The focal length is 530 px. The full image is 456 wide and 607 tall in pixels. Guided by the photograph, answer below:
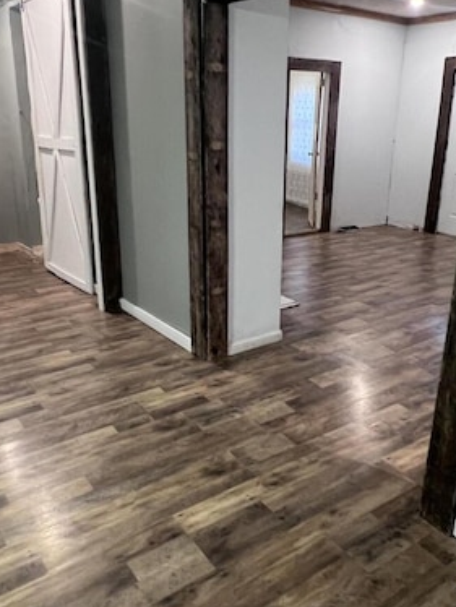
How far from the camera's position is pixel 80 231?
171 inches

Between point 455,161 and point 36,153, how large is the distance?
489 centimetres

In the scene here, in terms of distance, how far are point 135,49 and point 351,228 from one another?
455 centimetres

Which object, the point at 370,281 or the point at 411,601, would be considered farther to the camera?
the point at 370,281

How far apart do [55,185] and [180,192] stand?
2002 millimetres

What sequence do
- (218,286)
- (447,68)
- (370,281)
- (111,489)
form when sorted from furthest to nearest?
(447,68), (370,281), (218,286), (111,489)

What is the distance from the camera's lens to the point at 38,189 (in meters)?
5.11

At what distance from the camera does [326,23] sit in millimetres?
6196

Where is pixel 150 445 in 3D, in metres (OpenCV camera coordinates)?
(-0.35, 0.64, 2.43)

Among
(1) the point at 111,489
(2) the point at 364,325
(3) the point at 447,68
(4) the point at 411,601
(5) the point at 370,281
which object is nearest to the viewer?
(4) the point at 411,601

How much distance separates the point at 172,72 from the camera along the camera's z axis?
2.94 meters

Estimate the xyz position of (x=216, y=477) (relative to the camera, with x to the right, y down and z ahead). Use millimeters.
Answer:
(-47, 722, 2227)

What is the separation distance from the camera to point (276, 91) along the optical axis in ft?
9.88

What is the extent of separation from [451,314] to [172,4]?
2.22 m

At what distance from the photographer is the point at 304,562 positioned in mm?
1819

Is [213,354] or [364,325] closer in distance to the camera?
[213,354]

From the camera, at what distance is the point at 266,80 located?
2.95m

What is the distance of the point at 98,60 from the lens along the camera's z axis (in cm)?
347

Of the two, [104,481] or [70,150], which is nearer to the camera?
[104,481]

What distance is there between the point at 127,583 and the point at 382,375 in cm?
188

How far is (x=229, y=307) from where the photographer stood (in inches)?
128

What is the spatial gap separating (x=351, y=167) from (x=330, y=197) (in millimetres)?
504

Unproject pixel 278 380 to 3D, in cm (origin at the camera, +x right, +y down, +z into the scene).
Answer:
(29, 43, 302)
